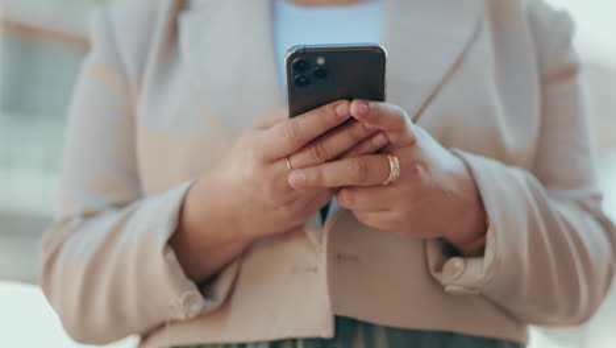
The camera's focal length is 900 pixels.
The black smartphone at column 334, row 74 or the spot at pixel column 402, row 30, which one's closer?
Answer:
The black smartphone at column 334, row 74 is nearer.
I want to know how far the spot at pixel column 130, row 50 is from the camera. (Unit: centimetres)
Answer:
Around 90 cm.
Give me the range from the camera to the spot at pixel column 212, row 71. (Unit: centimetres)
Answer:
I'd say 86 cm.
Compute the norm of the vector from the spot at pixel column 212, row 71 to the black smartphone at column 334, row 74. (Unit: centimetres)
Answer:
Estimated: 23 cm.
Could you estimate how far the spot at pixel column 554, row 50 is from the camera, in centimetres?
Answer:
The depth is 89 cm.
